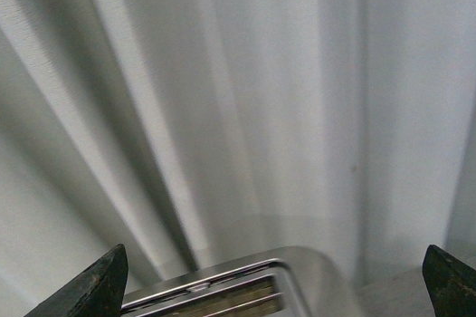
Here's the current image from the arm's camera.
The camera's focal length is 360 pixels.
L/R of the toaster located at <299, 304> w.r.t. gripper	Right.
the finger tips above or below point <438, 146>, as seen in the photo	Below.
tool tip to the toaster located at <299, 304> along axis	12.6 centimetres.
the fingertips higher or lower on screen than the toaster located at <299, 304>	Higher.
